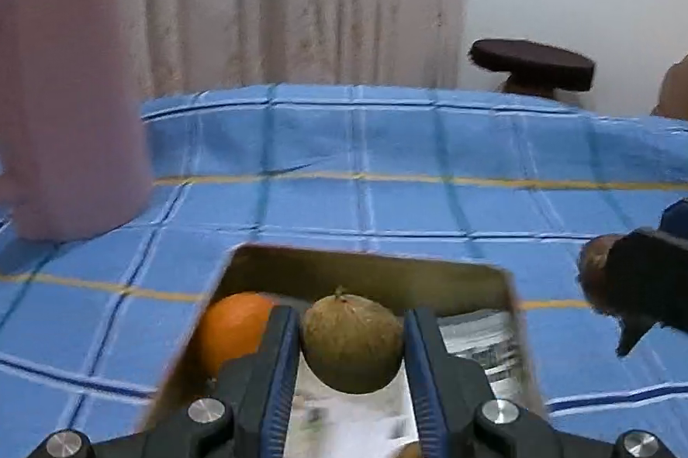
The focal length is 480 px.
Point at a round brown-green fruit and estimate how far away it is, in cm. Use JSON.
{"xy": [351, 344], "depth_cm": 11.3}
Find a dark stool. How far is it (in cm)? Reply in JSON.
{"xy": [531, 60], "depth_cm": 195.1}
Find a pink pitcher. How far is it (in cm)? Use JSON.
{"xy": [48, 98], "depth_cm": 28.1}
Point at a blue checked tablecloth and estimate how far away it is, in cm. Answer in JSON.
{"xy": [420, 161], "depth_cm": 42.1}
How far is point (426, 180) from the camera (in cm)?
40.9
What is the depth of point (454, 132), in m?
0.43
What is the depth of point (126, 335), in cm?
24.1
